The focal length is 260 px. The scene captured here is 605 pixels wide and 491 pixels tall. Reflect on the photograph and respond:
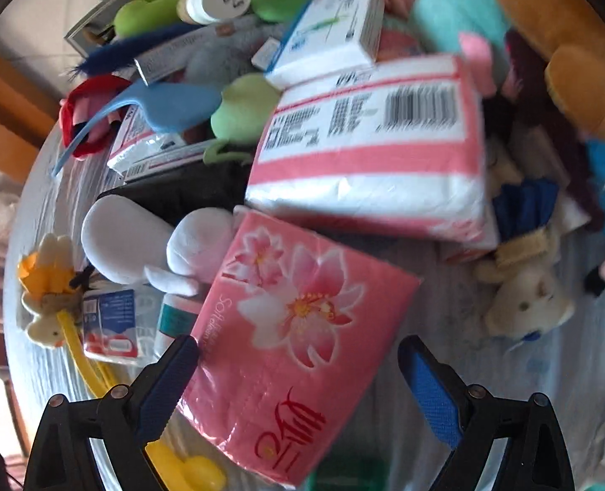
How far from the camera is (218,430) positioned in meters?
0.083

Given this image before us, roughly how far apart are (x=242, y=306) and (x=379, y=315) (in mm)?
52

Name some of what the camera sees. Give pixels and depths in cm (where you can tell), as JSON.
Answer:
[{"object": "white plush", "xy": [145, 246], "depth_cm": 13.2}, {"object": "larger barcode tissue pack", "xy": [366, 154], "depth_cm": 8.9}, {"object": "yellow duck", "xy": [195, 480]}, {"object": "pink flowered tissue pack", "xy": [295, 333], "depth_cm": 8.8}, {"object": "cream bear", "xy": [525, 296]}]

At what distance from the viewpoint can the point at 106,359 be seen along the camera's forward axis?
0.128 m

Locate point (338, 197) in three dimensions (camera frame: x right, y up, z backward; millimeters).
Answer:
(14, 19, -100)

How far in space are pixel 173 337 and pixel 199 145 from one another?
125 mm

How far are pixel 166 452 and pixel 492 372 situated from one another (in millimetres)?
234

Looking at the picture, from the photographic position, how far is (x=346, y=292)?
8.9cm

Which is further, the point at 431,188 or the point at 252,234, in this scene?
the point at 252,234

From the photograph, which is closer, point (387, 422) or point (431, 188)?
point (431, 188)

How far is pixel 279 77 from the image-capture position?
0.428 ft

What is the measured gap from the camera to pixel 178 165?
0.159 meters

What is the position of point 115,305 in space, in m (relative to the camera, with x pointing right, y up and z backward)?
(-0.125, -0.038, -0.136)

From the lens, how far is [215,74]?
152mm

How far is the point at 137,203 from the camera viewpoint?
0.511 feet

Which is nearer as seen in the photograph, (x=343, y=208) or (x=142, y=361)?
(x=343, y=208)

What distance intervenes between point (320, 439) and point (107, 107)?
30.2 cm

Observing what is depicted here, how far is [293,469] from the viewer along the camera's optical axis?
72 mm
